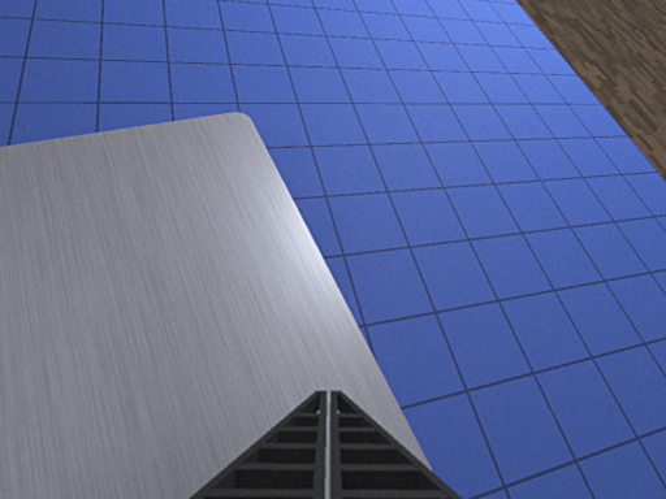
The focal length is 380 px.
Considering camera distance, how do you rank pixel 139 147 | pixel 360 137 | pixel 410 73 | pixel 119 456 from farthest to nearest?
pixel 410 73 > pixel 360 137 > pixel 139 147 > pixel 119 456

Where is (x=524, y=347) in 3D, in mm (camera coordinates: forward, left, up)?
(291, -146, -74)

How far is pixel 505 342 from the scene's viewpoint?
29.0 centimetres

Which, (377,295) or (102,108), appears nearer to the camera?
(377,295)

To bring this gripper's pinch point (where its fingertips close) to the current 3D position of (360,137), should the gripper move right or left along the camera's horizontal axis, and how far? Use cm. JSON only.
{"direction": "right", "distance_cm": 2.9}

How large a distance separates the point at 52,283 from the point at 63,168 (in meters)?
0.10

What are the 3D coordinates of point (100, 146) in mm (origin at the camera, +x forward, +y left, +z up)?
(304, 184, 82)

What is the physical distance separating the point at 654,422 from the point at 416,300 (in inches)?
7.63

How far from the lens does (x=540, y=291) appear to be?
322 millimetres

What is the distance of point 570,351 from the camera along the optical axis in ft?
0.98

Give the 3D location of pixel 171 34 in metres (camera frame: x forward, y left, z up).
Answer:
(0.393, 0.166, 0.220)

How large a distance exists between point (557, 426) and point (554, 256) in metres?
0.15

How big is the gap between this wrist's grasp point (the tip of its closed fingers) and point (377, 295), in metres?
0.17

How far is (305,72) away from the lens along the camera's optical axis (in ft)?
1.33

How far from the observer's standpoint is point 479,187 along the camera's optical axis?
0.37 meters

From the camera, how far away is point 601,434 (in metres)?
0.27

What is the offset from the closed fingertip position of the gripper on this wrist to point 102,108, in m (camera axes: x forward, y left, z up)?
(0.205, 0.194, 0.166)

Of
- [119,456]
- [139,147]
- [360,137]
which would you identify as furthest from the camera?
[360,137]

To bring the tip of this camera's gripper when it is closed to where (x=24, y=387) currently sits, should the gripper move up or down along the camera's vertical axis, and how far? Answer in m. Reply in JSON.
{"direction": "down", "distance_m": 0.030}

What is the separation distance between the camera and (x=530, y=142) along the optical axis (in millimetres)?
427

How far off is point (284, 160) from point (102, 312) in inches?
7.22

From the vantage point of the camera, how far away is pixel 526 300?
0.31 meters

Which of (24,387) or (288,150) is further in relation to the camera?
(288,150)

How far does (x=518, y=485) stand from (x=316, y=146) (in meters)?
0.30

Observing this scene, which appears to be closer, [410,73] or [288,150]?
[288,150]

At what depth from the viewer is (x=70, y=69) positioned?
34.0 cm

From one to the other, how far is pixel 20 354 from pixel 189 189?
150mm
